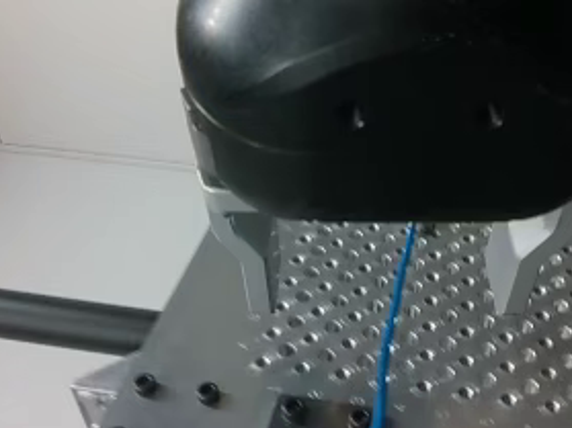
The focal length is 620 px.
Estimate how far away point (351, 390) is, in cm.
29.9
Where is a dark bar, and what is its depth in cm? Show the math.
Location: (11, 312)
Opposite edges: (22, 341), (28, 293)
Apparent size = √((28 − 22)² + (341 − 293)²) = 48 px
True size ≈ 2.9 cm
Depth = focal length × true size ÷ apparent size = 620 × 2.9 ÷ 48 = 37.5 cm
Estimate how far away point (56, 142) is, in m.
1.707
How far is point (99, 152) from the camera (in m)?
1.704
